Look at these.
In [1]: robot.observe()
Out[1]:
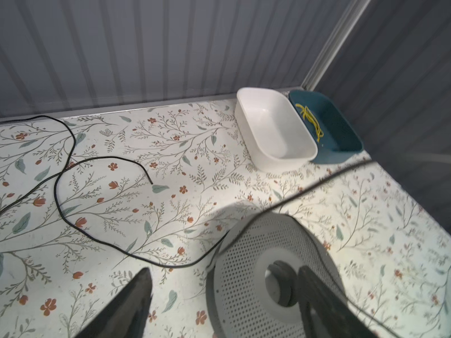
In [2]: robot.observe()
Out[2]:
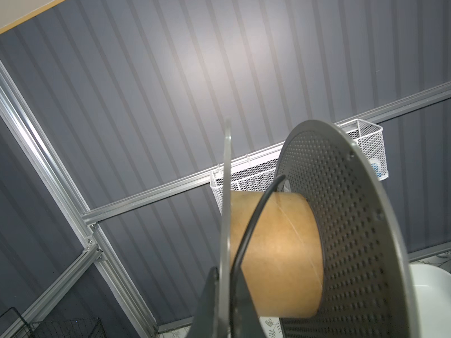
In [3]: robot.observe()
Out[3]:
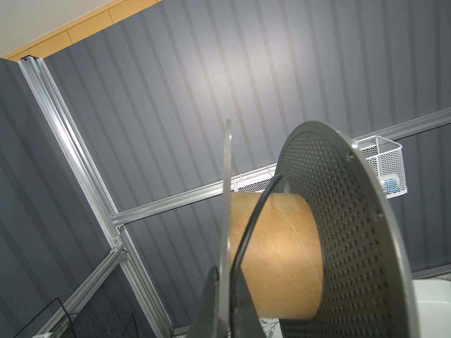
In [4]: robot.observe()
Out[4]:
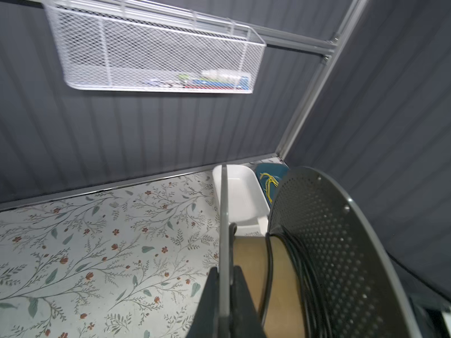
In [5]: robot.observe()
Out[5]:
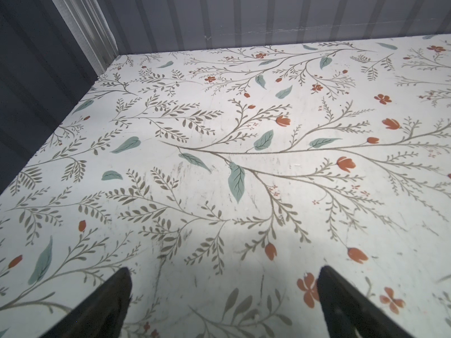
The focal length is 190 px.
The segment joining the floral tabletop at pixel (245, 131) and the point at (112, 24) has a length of 13.9 inches.
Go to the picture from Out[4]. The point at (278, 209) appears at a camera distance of 7.5 inches.
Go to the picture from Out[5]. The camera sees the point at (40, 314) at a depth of 4.9 inches.
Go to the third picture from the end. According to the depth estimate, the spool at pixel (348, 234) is 3.7 inches from the camera.
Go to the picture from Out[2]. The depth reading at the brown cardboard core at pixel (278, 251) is 4.4 inches.
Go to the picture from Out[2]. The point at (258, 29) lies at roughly 17.6 inches from the camera.
